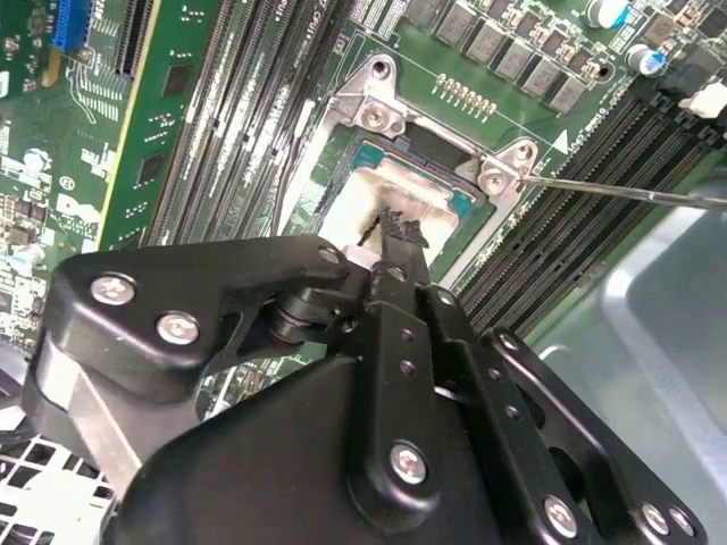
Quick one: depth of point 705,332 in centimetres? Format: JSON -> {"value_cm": 14.1}
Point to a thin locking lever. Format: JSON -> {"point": [636, 195]}
